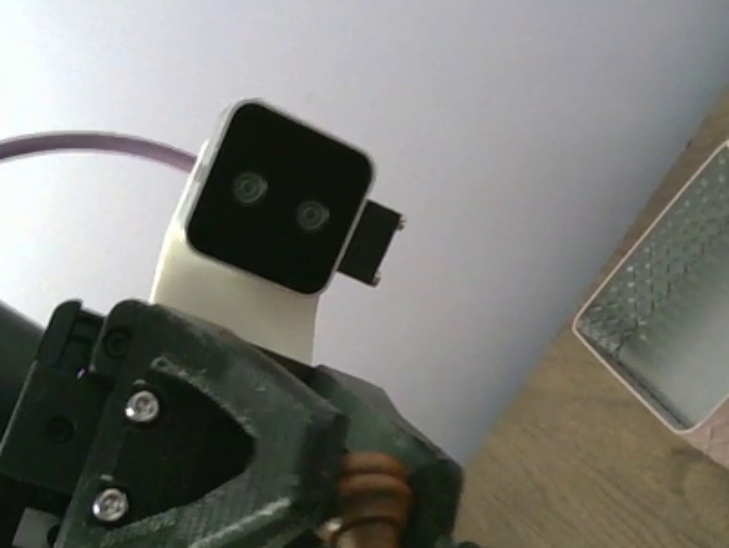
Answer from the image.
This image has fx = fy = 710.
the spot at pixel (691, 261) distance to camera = 538 mm
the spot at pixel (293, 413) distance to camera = 103 mm
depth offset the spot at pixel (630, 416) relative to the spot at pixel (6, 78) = -79 mm
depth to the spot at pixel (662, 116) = 724 mm
